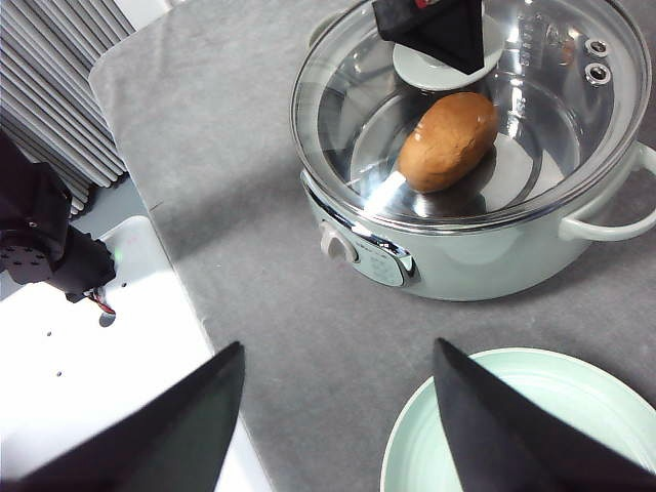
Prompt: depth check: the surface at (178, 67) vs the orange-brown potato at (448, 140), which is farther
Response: surface at (178, 67)

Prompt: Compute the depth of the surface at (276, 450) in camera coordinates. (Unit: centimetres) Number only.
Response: 38.1

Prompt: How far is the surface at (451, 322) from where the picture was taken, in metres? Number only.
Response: 0.390

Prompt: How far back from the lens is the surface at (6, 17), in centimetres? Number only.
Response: 114.0

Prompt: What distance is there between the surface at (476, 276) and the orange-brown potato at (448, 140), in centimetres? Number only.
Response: 10.5

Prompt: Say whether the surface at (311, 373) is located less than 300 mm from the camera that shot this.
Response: No.

